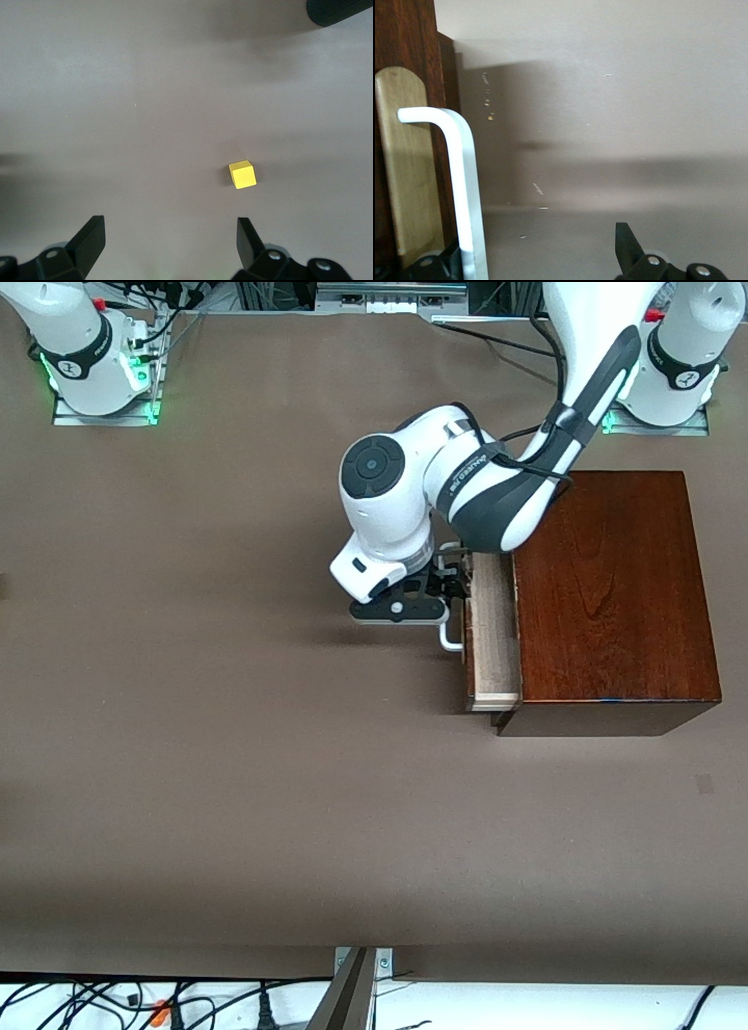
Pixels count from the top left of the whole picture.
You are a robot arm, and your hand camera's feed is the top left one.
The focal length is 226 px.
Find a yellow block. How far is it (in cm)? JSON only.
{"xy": [243, 174], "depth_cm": 53.4}
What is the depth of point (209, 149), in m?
0.571
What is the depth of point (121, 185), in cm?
59.3
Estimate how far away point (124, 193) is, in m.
0.598
